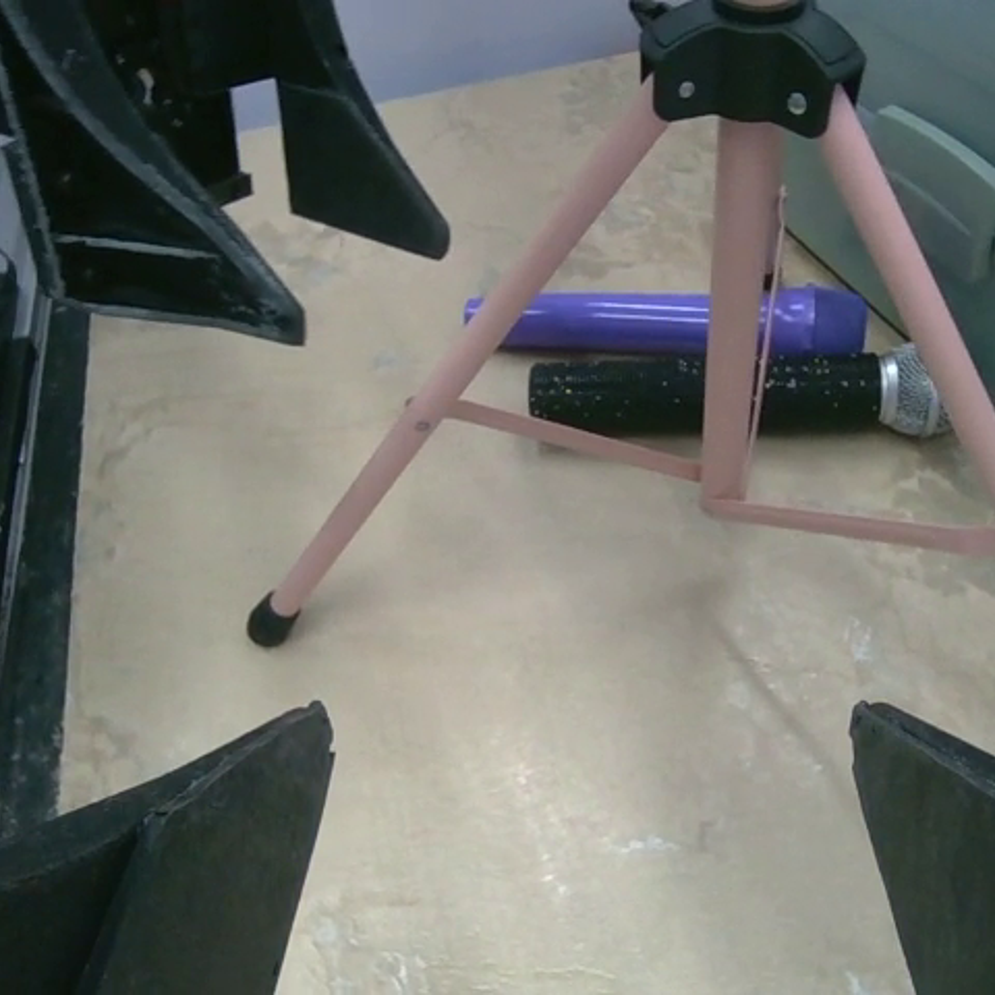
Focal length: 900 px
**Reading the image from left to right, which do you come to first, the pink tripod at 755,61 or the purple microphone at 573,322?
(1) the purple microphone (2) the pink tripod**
(1) the purple microphone

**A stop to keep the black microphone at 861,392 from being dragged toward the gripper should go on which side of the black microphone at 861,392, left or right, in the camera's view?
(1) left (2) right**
(1) left

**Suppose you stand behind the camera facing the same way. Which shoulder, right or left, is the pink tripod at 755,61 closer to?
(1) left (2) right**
(2) right

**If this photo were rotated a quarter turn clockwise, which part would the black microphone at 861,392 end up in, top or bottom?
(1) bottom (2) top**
(1) bottom

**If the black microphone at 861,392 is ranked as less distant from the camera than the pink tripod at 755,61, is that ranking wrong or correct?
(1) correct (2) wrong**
(2) wrong

